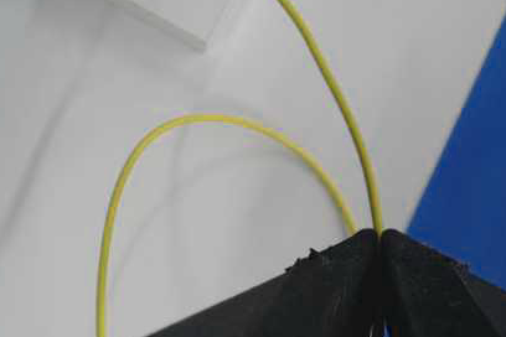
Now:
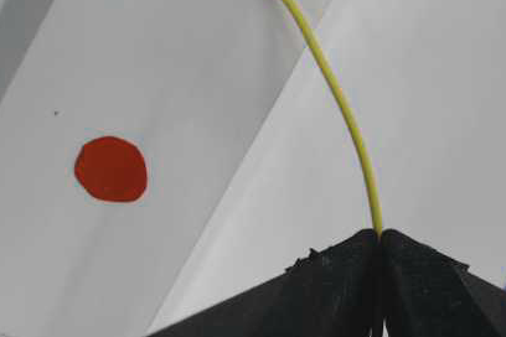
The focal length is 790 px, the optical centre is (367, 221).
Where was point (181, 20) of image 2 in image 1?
out of view
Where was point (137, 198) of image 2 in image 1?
out of view
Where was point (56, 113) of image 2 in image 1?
out of view
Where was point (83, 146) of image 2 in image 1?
out of view
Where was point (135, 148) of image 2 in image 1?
out of view
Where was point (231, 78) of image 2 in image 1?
out of view
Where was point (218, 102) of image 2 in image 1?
out of view
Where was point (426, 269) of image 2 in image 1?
on the gripper
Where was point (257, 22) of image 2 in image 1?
out of view
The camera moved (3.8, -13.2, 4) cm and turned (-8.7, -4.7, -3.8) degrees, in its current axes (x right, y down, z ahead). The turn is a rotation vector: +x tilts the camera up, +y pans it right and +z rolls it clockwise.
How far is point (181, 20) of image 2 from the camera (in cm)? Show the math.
Match in image 1: out of view, so can't triangulate
Depth ≈ 18.2 cm
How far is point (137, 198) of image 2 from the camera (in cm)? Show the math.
Match in image 1: out of view, so can't triangulate
Depth ≈ 19.0 cm
